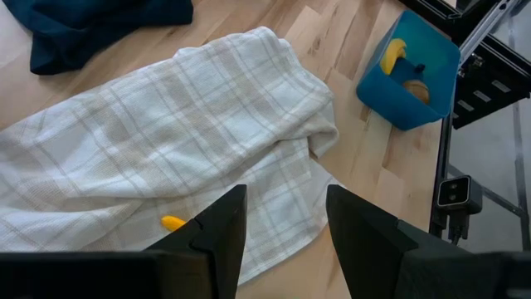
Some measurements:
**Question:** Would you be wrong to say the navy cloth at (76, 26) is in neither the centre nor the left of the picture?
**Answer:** yes

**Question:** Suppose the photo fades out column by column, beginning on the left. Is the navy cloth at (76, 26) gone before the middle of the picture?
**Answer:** yes

